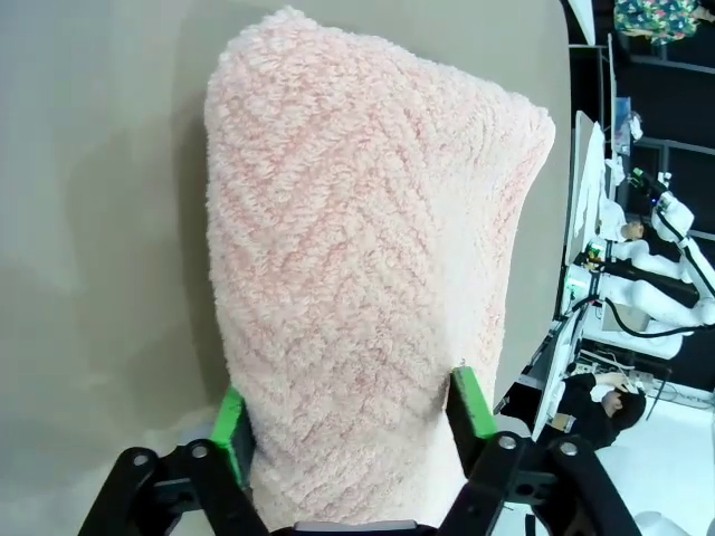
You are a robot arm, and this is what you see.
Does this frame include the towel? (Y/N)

Y

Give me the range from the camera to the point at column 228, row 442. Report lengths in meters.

0.102

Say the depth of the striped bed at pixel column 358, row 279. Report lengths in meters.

No striped bed in view

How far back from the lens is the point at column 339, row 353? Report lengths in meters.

0.112

